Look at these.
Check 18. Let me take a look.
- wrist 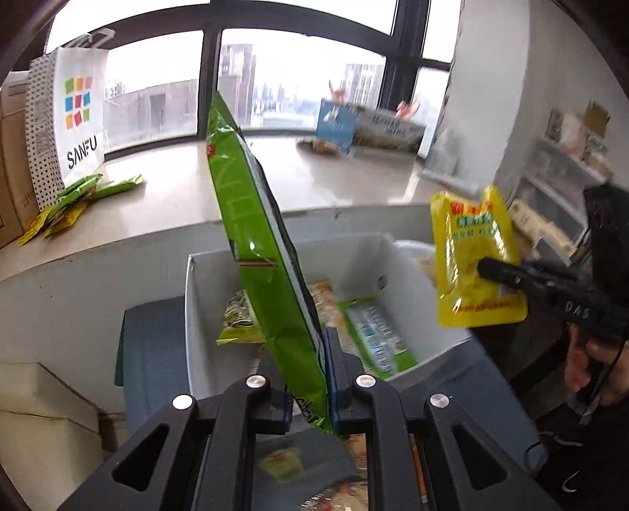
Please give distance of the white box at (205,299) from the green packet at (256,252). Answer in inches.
About 11.0 in
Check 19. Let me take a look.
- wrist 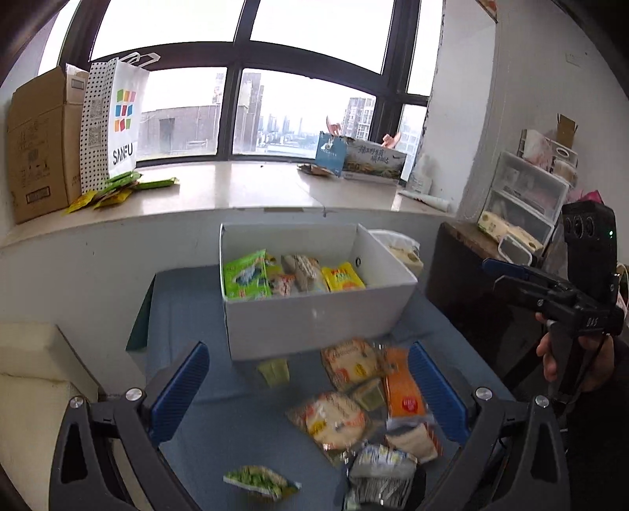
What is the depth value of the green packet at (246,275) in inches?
About 14.4 in
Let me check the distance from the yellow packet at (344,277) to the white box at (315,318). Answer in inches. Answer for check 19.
About 6.6 in
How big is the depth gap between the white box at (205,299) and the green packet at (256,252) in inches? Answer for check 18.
About 9.6 in
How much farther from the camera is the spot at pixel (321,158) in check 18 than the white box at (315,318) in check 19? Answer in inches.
10.6 in
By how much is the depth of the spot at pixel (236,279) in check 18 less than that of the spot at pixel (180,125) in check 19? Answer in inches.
16.2 in
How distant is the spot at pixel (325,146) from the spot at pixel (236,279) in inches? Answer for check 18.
About 18.9 in
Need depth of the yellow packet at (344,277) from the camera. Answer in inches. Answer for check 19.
About 18.3 in
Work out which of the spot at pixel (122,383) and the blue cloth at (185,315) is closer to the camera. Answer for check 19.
The blue cloth at (185,315)
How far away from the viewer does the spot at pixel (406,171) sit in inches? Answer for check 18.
About 25.1 in
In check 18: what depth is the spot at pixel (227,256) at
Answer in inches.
About 11.3 in
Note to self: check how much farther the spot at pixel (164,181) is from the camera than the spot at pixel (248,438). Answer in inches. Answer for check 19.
About 10.3 in
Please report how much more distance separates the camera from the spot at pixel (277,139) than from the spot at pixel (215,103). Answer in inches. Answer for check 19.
About 7.8 in
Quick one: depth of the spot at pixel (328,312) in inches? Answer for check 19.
About 12.6 in
